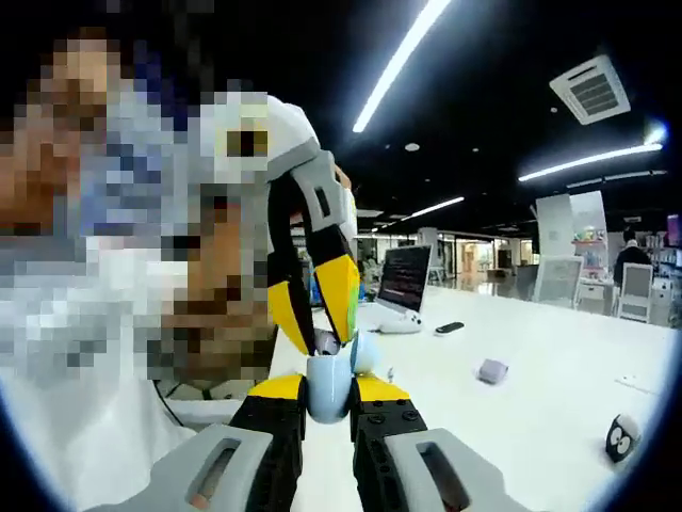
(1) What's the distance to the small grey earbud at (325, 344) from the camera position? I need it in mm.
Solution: About 120 mm
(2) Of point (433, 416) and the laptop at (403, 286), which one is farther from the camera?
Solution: The laptop at (403, 286)
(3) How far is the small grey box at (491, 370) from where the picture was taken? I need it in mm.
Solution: About 287 mm
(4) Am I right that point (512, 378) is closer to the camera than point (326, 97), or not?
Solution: Yes
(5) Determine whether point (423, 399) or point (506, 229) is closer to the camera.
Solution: Point (423, 399)
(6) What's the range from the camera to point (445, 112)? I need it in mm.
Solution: About 1892 mm
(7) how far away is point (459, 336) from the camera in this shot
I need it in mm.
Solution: About 529 mm
